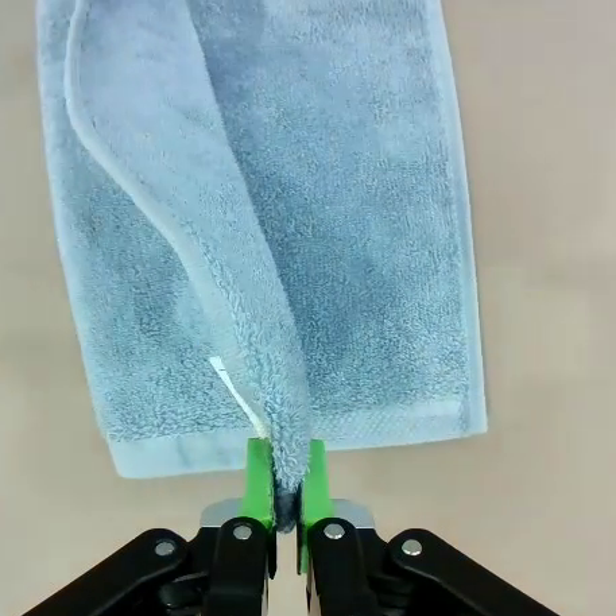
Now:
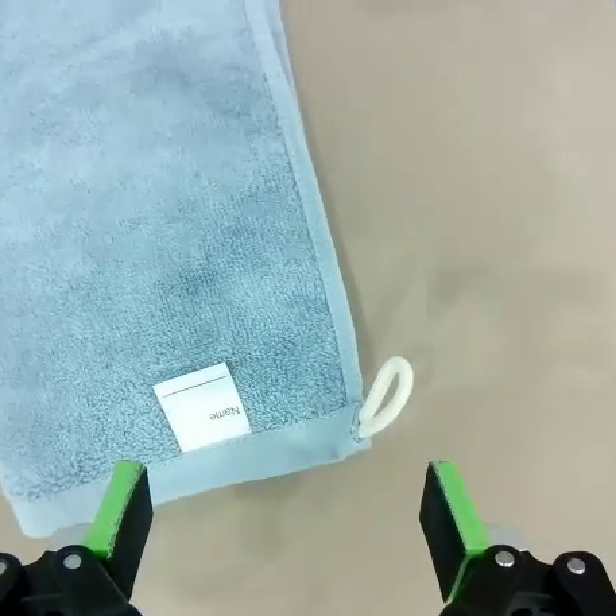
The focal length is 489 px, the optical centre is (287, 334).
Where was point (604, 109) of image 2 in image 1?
out of view
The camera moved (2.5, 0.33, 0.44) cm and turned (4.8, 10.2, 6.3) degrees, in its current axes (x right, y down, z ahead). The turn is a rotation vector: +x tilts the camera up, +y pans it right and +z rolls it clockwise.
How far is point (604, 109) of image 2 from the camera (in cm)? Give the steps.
Same point in image 1: out of view, so can't triangulate
Depth by eye: about 19.0 cm
